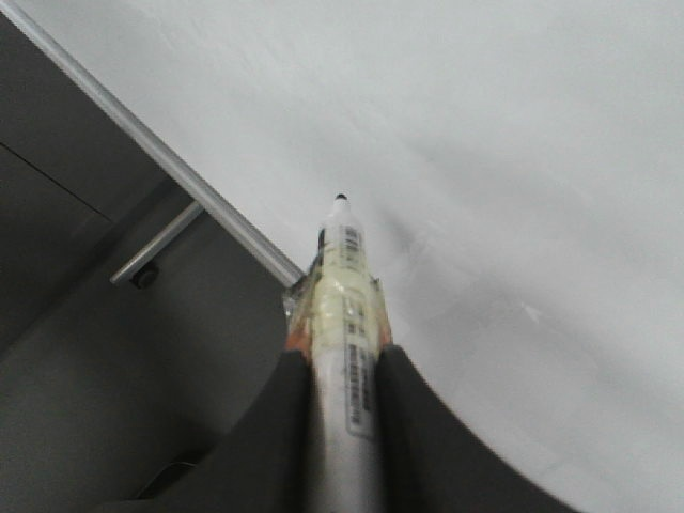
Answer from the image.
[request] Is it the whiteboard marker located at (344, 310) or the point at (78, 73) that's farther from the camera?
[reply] point at (78, 73)
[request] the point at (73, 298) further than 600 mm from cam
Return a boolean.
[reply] true
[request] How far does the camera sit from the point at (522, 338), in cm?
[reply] 22.9
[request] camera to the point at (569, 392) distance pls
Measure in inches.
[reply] 8.8
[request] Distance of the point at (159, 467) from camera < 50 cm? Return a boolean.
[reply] false
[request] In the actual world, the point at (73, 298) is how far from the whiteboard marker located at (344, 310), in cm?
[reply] 132.7
